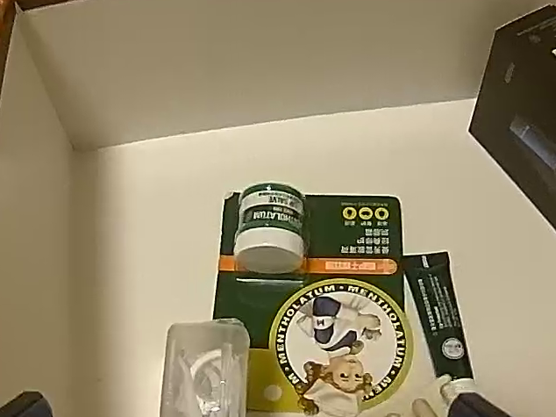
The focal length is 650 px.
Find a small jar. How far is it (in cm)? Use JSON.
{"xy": [270, 228], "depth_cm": 29.3}
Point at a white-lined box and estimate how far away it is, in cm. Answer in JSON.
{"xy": [53, 95], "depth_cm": 31.8}
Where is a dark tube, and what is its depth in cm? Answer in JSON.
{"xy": [443, 319], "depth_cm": 29.2}
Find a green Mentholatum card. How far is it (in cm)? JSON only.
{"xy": [324, 333], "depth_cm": 29.6}
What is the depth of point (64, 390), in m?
0.266
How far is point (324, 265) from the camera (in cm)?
31.3
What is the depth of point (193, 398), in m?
0.234
